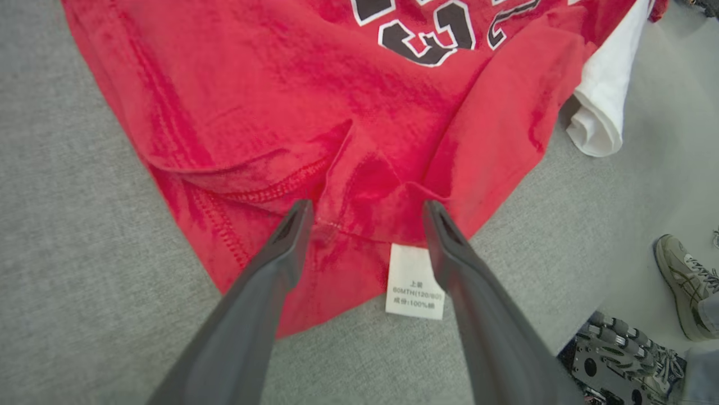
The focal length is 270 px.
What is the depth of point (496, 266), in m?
0.160
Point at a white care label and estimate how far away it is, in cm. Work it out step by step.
Location: (414, 282)
Opposite edges: (413, 317), (420, 248)
Size in the image = √((420 − 413)² + (317 − 248)²) = 69 px
True size ≈ 3.1 cm
Depth = focal length × true size ÷ size in the image = 270 × 3.1 ÷ 69 = 12.1 cm
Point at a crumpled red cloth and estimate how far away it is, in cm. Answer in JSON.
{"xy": [365, 191], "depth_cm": 13.5}
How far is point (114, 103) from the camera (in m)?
0.117
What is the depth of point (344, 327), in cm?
12.4
